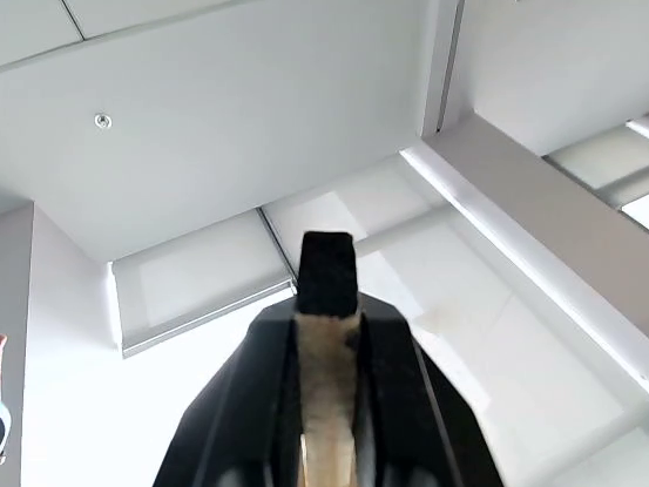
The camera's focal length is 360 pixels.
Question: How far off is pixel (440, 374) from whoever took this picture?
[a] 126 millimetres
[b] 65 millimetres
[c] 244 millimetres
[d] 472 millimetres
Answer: [b] 65 millimetres

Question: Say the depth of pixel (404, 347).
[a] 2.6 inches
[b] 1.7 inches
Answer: [a] 2.6 inches

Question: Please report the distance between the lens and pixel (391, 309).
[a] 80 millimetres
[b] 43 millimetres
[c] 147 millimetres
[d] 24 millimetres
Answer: [a] 80 millimetres

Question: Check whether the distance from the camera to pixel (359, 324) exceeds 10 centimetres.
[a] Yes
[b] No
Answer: [b] No

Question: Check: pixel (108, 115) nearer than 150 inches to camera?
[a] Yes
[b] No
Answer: [a] Yes

